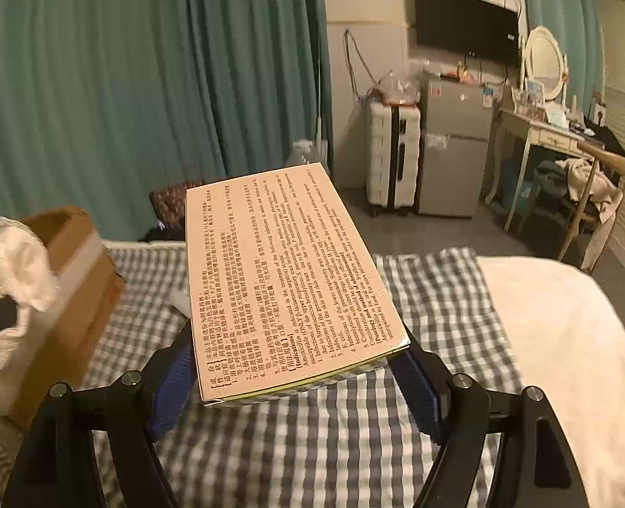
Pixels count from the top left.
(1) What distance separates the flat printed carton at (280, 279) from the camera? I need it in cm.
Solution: around 9.5 cm
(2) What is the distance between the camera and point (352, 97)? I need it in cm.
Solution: around 153.1 cm
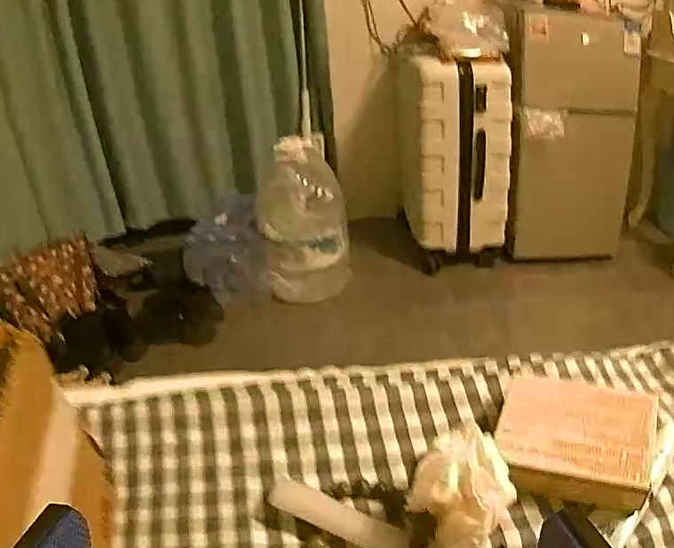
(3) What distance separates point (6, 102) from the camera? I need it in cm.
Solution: around 135.9 cm
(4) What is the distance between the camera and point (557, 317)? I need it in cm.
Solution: around 142.4 cm
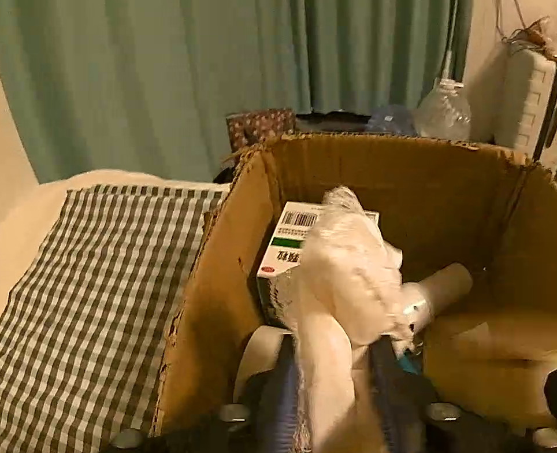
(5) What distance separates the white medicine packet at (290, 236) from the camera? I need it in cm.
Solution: around 24.9 cm
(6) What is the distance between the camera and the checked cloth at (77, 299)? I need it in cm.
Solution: around 35.2 cm
